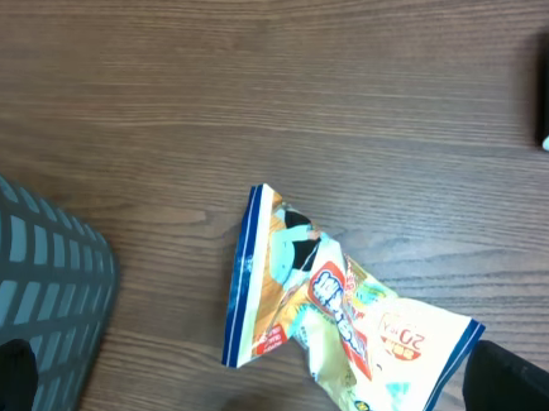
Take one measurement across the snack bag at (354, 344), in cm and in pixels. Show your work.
Actual span ~ 18.2 cm
Edge pixels: (234, 267), (437, 397)
Span in pixels = sqrt((437 - 234)**2 + (397 - 267)**2) = 241 px
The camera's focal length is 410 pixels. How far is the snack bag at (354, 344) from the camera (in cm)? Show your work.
Depth = focal length * actual span / span in pixels = 410 * 18.2 / 241 = 31.0 cm
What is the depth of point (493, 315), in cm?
34.5
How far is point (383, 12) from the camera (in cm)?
41.1
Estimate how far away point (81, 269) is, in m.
0.296
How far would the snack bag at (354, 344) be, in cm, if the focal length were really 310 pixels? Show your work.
Depth = focal length * actual span / span in pixels = 310 * 18.2 / 241 = 23.4 cm
